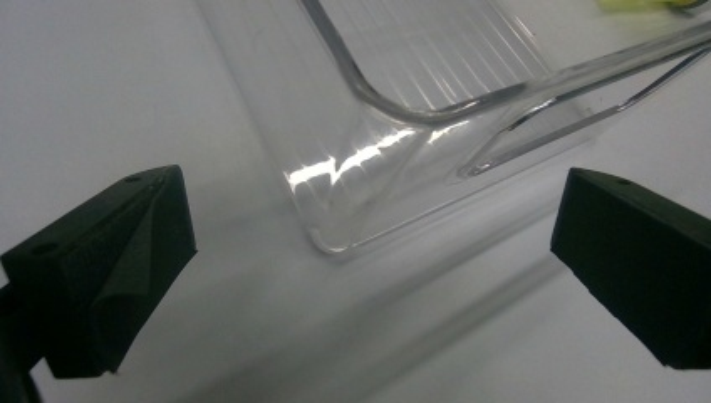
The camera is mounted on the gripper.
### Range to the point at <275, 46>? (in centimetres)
15.6 cm

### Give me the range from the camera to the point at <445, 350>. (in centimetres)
11.8 cm

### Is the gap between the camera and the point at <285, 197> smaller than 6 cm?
nope

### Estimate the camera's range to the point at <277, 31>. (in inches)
6.3 in

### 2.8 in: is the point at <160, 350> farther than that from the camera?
yep

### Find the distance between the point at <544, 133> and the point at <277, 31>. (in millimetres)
130 mm

